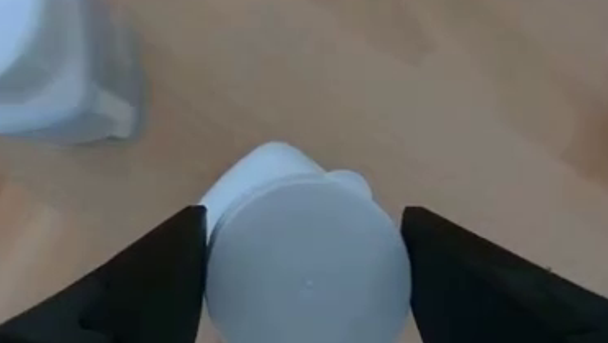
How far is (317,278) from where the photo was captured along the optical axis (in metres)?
0.10

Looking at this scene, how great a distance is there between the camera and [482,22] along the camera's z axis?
201 mm

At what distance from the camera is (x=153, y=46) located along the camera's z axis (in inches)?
7.57

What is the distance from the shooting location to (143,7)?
0.19 meters

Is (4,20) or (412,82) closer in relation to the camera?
(4,20)

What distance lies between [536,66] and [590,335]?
0.16 metres

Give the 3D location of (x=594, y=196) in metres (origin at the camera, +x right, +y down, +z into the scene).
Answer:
(0.105, 0.009, 0.200)

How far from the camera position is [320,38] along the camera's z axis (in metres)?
0.20

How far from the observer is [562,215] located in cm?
19.9

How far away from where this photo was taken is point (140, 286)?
0.229 ft

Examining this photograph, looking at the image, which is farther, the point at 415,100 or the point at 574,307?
the point at 415,100

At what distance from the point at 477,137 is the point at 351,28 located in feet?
0.20

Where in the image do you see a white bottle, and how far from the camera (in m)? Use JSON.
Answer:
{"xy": [300, 279], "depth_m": 0.099}

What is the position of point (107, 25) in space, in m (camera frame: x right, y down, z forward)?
(-0.064, -0.047, 0.165)

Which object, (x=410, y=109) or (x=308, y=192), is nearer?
(x=308, y=192)

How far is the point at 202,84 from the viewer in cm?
19.3

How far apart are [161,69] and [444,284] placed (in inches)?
5.48

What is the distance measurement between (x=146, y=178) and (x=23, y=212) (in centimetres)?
18.2
